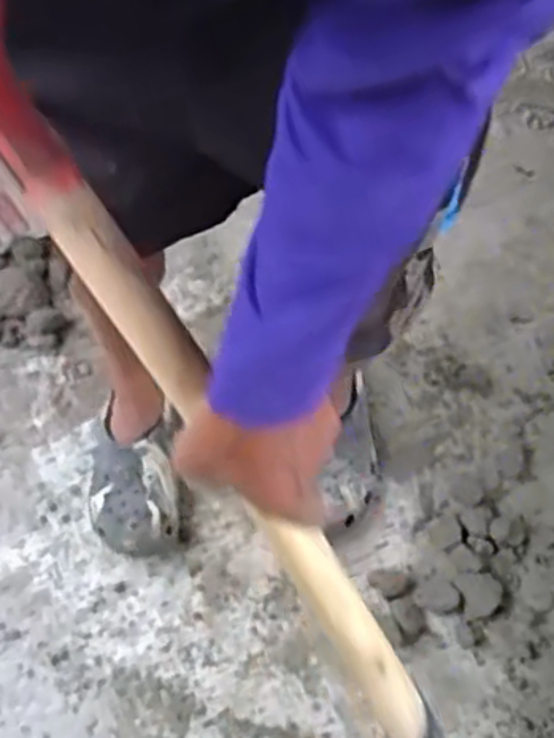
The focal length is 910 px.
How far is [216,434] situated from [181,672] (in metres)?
0.664

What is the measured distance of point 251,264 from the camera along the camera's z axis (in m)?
0.473

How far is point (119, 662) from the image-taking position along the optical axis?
3.663 ft

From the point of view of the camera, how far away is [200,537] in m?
1.172

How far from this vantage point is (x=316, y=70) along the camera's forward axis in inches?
15.07

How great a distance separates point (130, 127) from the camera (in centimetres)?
65.2

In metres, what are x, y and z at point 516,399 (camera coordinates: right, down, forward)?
(0.319, 0.041, 1.191)

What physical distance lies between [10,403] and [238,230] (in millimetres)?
410

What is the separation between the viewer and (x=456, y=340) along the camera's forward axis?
124.0 cm

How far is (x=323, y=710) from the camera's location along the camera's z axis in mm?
1061

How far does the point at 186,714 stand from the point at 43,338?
557 mm

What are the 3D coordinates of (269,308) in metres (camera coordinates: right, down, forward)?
(-0.004, -0.030, 0.465)

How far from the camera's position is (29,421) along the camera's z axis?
127.3 cm

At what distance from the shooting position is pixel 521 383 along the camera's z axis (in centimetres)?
120.1

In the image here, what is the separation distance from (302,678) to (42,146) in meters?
0.769

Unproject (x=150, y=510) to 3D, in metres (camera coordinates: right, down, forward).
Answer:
(-0.155, 0.175, 1.131)
